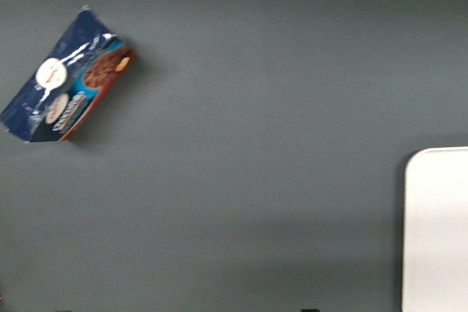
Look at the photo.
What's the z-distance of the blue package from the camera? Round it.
41cm
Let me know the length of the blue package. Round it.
15cm
